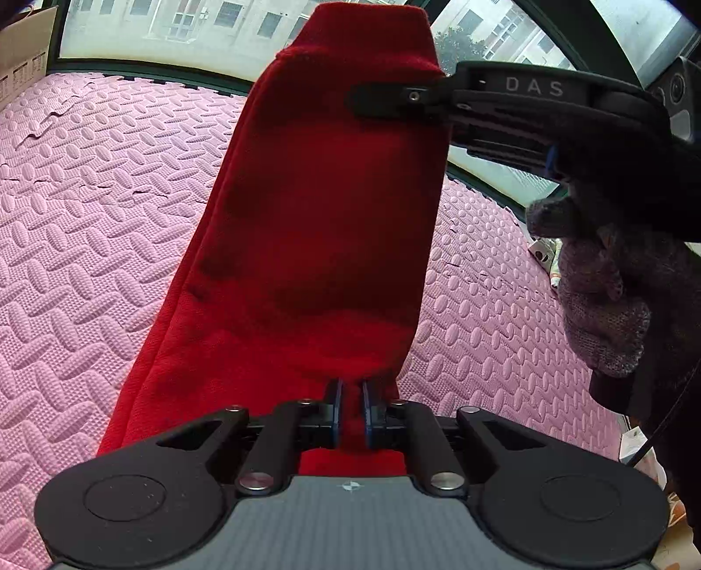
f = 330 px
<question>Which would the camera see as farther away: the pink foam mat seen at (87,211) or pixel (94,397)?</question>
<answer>pink foam mat seen at (87,211)</answer>
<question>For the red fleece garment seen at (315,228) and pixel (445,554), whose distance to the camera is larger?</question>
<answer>red fleece garment seen at (315,228)</answer>
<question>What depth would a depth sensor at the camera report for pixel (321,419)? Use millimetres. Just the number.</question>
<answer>102</answer>
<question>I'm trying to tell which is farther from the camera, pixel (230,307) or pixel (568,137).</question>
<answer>pixel (230,307)</answer>
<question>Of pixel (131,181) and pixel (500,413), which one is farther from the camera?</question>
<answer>pixel (500,413)</answer>
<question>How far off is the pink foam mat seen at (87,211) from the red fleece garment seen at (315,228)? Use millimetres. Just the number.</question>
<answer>197</answer>
